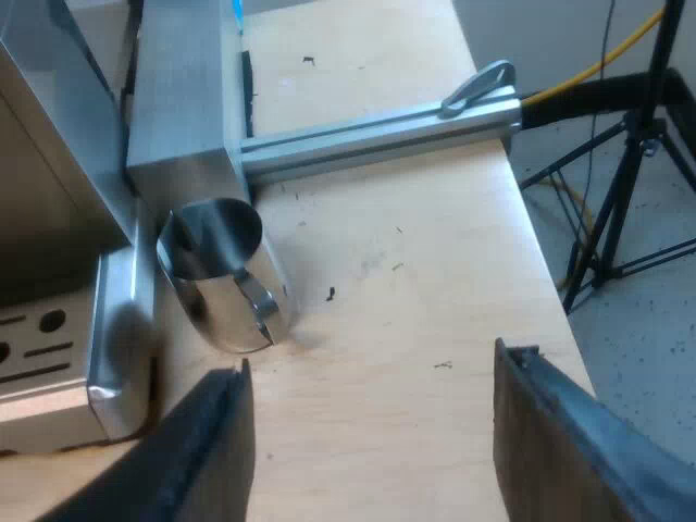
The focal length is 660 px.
Query: Hey, how wide's the shiny metal jug? No need to be exact.
Result: 7 centimeters wide.
Query: how big is the shiny metal jug lengthwise
No need to be exact.
Result: Somewhere around 11 centimeters.
Query: Can you see whether the tripod or the shiny metal jug is farther from the camera?
Result: My answer is the tripod.
